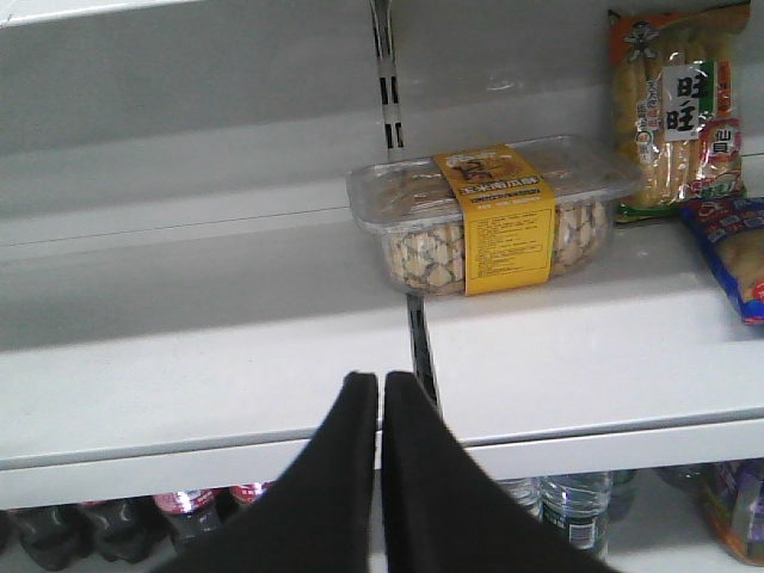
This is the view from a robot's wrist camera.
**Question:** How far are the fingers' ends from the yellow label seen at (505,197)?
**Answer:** 408 millimeters

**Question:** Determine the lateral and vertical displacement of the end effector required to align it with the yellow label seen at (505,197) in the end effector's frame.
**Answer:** right: 107 millimeters / down: 55 millimeters

